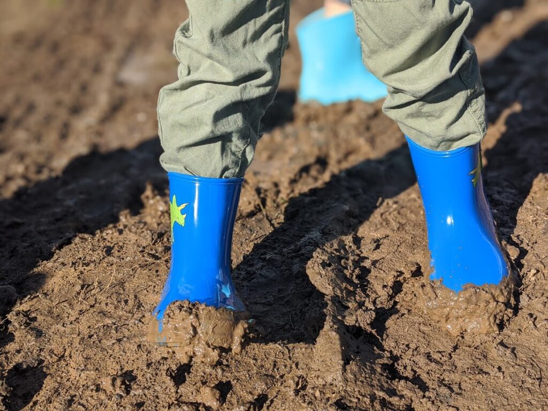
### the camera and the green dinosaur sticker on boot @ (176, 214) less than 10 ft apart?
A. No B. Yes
B.

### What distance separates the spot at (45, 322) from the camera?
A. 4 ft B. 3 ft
A.

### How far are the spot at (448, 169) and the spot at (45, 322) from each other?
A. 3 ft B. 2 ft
B.

